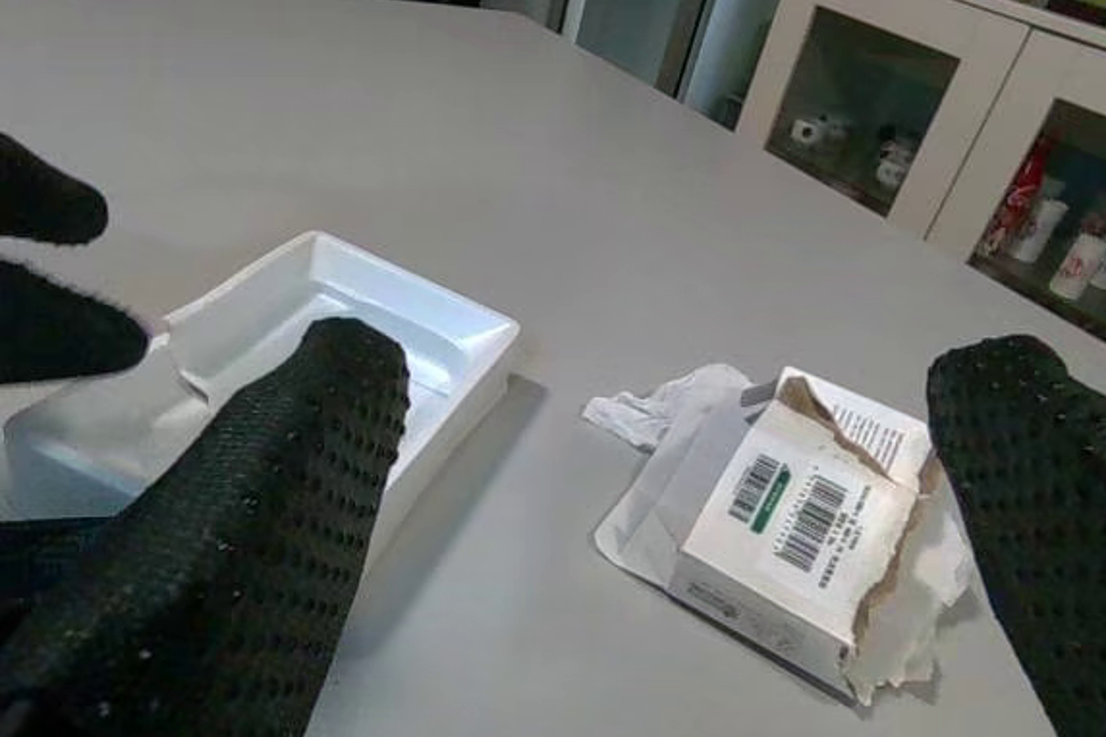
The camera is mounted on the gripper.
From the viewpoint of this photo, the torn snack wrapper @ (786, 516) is 0.247 metres away.
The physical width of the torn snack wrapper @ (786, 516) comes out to 0.119 metres.
